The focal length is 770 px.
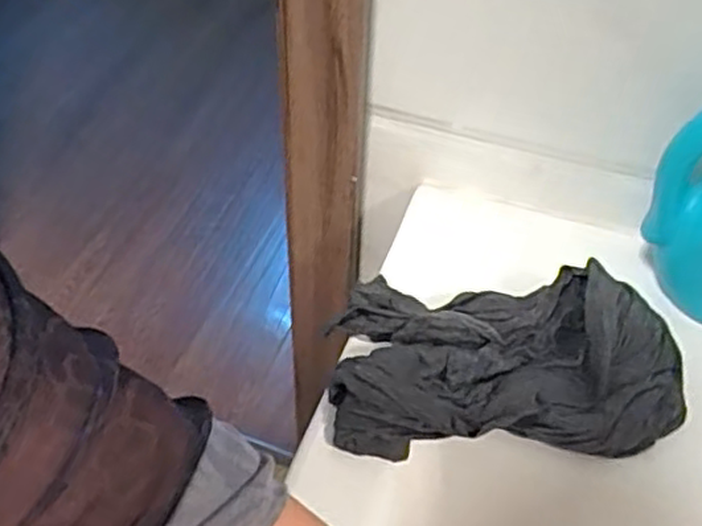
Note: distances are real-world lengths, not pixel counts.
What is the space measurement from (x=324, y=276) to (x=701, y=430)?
1.062ft

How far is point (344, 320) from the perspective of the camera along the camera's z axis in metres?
0.479

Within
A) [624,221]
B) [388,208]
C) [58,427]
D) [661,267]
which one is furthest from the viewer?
[388,208]

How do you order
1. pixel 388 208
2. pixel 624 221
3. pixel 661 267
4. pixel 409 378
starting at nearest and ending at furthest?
pixel 409 378, pixel 661 267, pixel 624 221, pixel 388 208

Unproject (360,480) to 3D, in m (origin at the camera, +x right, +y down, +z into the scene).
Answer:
(0.005, 0.123, 0.434)

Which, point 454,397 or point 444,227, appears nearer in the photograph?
point 454,397

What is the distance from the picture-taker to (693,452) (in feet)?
1.506

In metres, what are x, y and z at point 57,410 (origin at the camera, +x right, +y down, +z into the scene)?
(-0.083, 0.041, 0.215)

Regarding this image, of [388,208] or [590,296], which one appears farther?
[388,208]

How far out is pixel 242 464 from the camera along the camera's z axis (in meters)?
0.253

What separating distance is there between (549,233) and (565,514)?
0.701ft

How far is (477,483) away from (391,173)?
247 millimetres

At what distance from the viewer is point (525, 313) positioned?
475mm

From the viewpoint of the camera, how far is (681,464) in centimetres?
45.4

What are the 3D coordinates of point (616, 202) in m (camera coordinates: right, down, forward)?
(0.187, -0.042, 0.544)

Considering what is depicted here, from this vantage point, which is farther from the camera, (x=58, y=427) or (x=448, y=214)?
(x=448, y=214)

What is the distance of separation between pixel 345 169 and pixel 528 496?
0.269m

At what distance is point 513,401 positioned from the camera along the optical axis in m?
0.434

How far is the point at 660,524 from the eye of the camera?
446 mm

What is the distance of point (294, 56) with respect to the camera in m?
0.522

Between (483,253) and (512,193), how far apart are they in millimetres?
57

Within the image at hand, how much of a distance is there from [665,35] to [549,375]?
0.288m

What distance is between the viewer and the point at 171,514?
235mm
